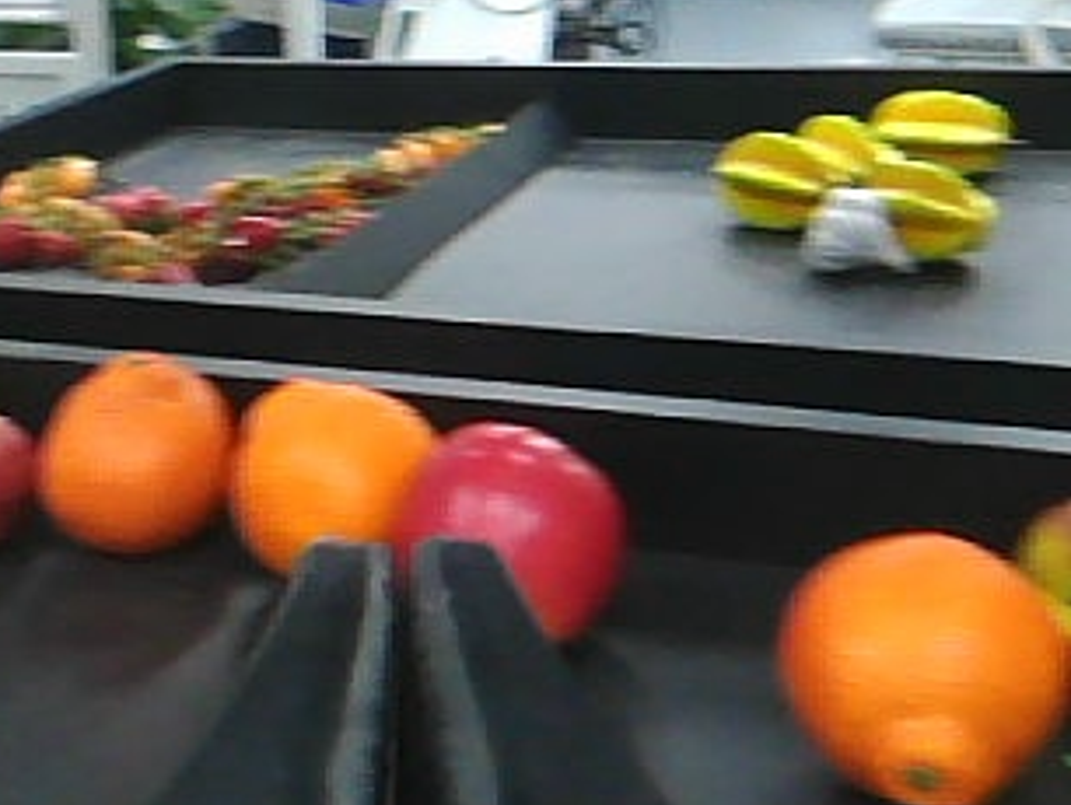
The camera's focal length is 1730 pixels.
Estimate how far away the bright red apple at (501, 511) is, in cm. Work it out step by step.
Actual size ~ 8.9 cm
Opposite edges: (420, 472), (621, 570)
Size in the image = sqrt((621 - 420)**2 + (570 - 472)**2) = 224 px
Depth = focal length * actual size / size in the image = 1730 * 8.9 / 224 = 68.7 cm
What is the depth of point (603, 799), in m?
0.09
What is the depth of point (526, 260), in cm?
123.4
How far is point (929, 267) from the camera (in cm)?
115.1
